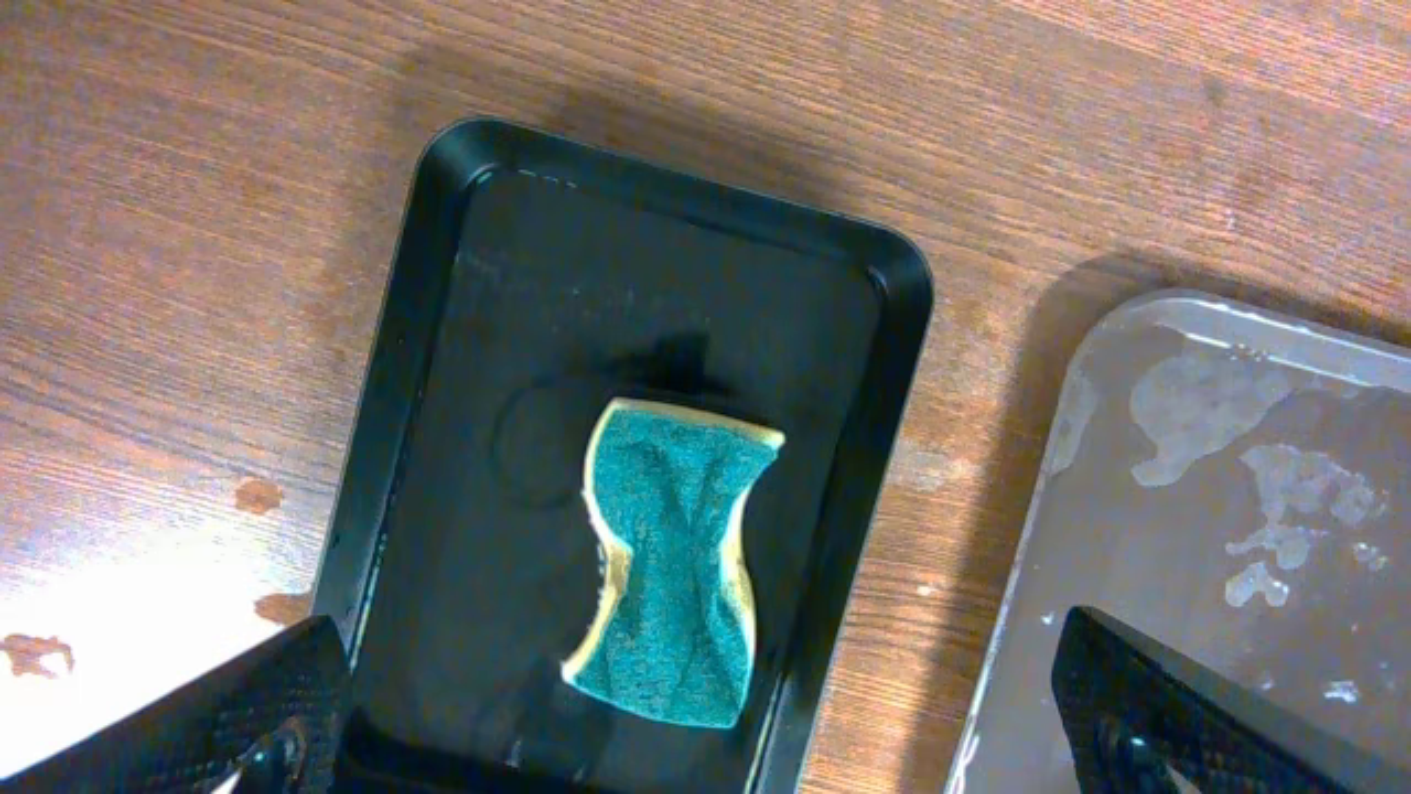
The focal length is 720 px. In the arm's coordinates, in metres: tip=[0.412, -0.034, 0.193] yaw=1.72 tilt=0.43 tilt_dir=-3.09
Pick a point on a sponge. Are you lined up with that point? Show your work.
Sponge: at (677, 459)
Spot straight below the gripper: (684, 479)
Offset right in the image ≈ -0.002 m
Offset up in the image ≈ 0.007 m
Image right, in the arm's axes = (cos(yaw), sin(yaw)) = (cos(1.72), sin(1.72)) = (-0.149, 0.989)
Image up, in the arm's axes = (-sin(yaw), cos(yaw)) = (-0.989, -0.149)
Move = offset right × image right + offset up × image up = -0.002 × (-0.149, 0.989) + 0.007 × (-0.989, -0.149) = (-0.007, -0.003) m
Target = tip + move = (0.412, -0.034) + (-0.007, -0.003) = (0.405, -0.037) m
Length of the move = √((-0.007)² + (-0.003)²) = 0.008 m
Lined up (within 0.02 m)? 0.008 < 0.02, so yes
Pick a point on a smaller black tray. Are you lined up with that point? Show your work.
Smaller black tray: at (605, 276)
Spot straight below the gripper: (684, 479)
Offset right in the image ≈ -0.033 m
Offset up in the image ≈ 0.078 m
Image right, in the arm's axes = (cos(yaw), sin(yaw)) = (cos(1.72), sin(1.72)) = (-0.149, 0.989)
Image up, in the arm's axes = (-sin(yaw), cos(yaw)) = (-0.989, -0.149)
Move = offset right × image right + offset up × image up = -0.033 × (-0.149, 0.989) + 0.078 × (-0.989, -0.149) = (-0.072, -0.044) m
Target = tip + move = (0.412, -0.034) + (-0.072, -0.044) = (0.340, -0.078) m
Length of the move = √((-0.072)² + (-0.044)²) = 0.084 m
Lined up (within 0.02 m)? 0.084 ≥ 0.02, so no
